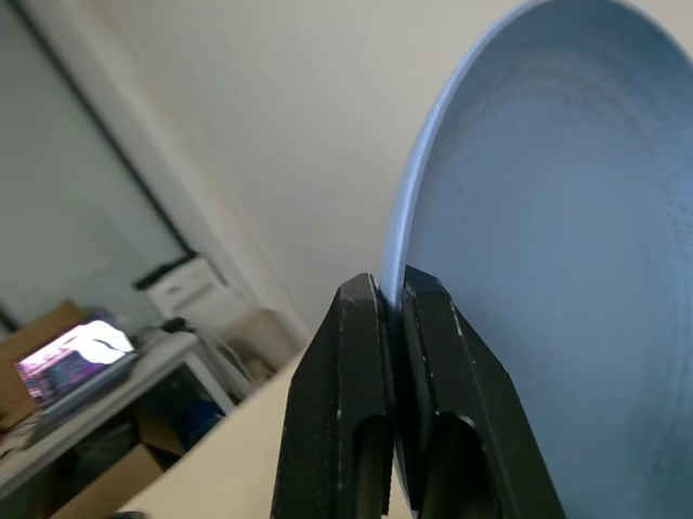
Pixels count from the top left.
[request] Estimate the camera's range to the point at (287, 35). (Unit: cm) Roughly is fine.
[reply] about 85 cm
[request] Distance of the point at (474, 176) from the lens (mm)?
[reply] about 123 mm
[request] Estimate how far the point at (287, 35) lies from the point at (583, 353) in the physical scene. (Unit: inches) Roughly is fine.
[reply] about 34 in
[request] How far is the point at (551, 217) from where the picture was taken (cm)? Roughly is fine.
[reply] about 14 cm
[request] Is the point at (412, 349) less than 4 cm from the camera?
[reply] no
